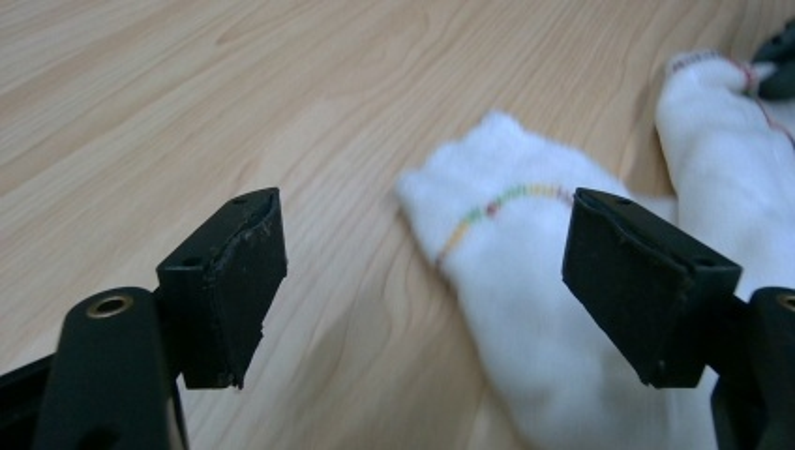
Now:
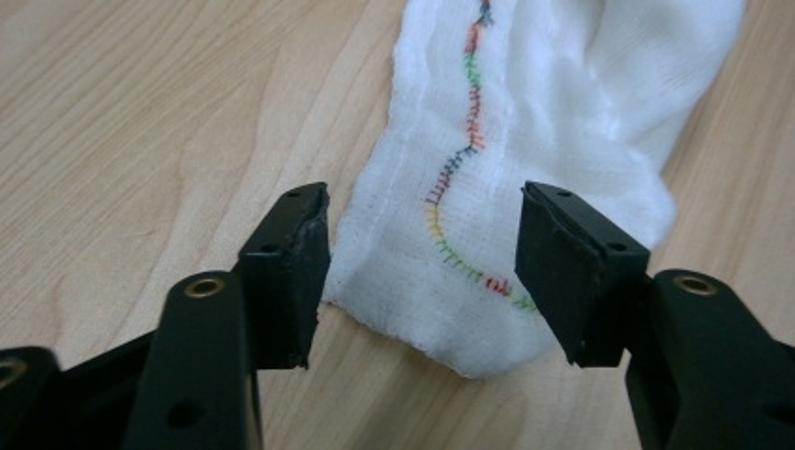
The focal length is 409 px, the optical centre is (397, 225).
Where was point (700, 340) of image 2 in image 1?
on the gripper
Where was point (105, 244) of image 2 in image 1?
out of view
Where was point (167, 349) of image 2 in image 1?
on the gripper
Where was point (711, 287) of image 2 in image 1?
on the gripper
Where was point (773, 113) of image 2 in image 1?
out of view
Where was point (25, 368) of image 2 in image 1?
on the gripper
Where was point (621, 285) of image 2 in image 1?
on the gripper
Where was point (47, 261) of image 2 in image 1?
out of view
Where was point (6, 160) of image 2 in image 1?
out of view
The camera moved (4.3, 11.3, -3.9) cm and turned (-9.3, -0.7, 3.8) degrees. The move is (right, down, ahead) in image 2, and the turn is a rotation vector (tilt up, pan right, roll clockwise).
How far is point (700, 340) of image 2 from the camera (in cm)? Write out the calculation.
In image 1: it moves with the camera, so can't triangulate
Depth ≈ 5.7 cm
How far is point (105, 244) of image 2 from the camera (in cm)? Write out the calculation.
In image 1: out of view, so can't triangulate
Depth ≈ 12.8 cm
